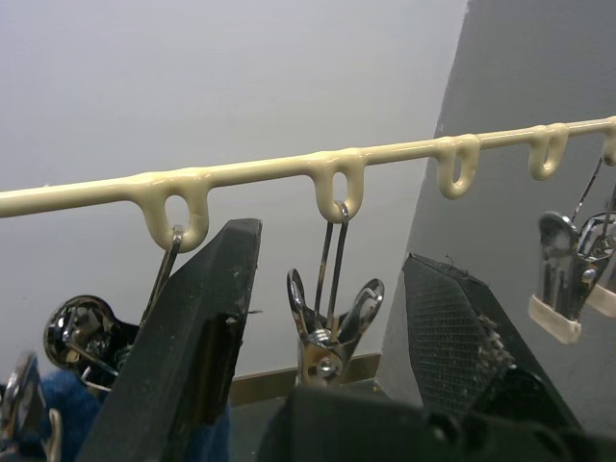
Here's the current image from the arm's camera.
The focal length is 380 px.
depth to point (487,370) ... 6.5 cm
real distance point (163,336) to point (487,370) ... 5.6 cm
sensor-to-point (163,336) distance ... 6.0 cm
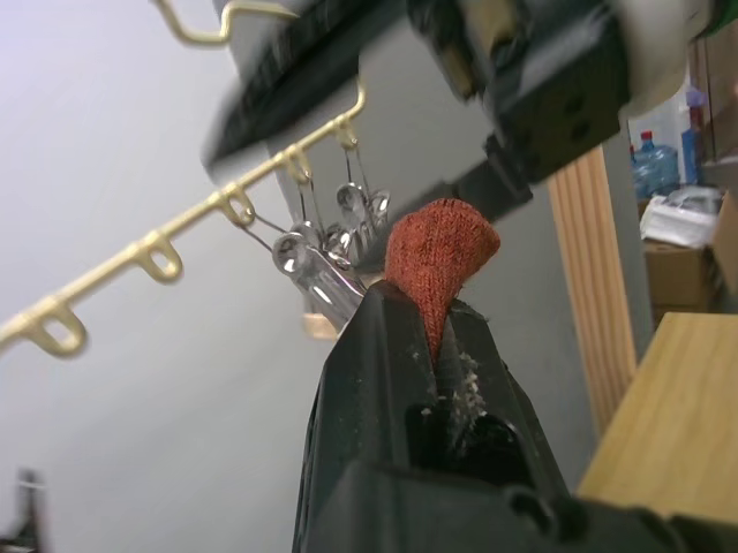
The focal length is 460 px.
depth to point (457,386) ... 6.6 cm
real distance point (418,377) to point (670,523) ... 3.6 cm
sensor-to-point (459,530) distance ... 4.7 cm
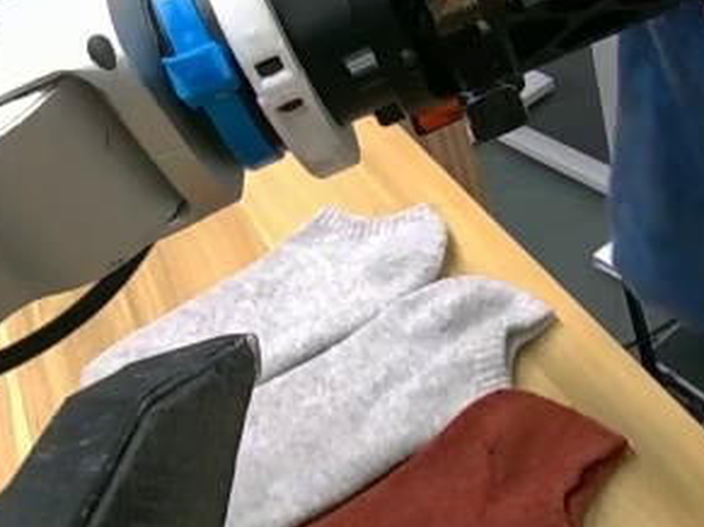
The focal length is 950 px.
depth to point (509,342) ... 40.5 cm
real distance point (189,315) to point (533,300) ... 17.0 cm
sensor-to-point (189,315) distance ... 47.7 cm
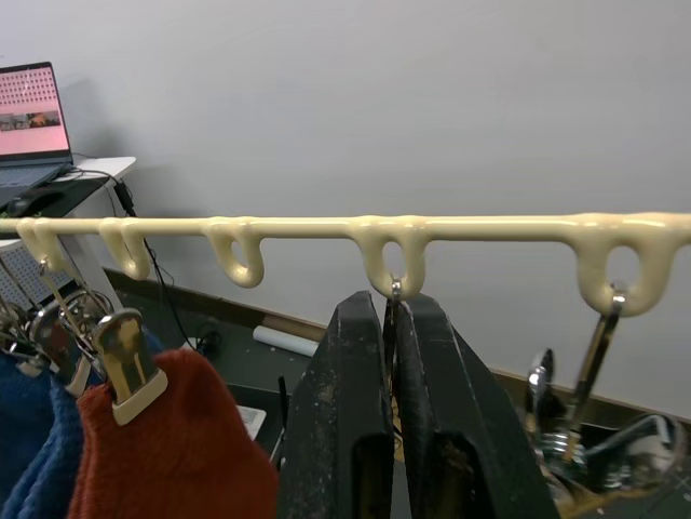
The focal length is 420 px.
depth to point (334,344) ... 7.5 cm
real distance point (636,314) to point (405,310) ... 5.1 cm
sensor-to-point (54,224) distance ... 12.7 cm
